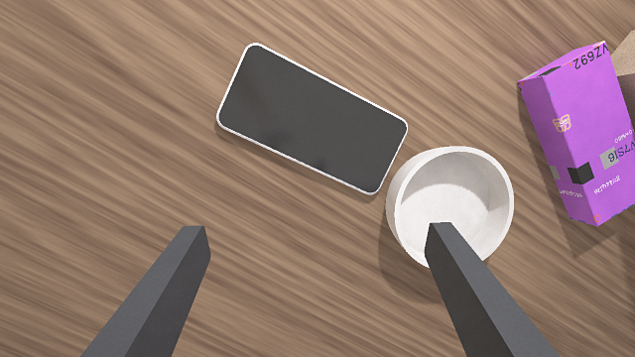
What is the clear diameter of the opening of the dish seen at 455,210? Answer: 10.1 cm
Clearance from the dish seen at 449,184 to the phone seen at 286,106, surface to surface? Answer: 0.8 cm
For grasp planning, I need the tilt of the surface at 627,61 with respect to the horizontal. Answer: 90 degrees
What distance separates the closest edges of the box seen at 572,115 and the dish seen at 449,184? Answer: 6.1 cm
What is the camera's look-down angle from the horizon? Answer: 79 degrees
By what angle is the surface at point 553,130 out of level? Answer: 90 degrees
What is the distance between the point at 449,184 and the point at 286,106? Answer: 16.5 cm
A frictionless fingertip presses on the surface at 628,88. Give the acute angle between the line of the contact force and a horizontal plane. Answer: 0 degrees
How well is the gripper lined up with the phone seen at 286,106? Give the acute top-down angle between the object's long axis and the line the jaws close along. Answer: 26 degrees
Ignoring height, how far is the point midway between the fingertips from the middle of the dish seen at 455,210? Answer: 13.8 cm
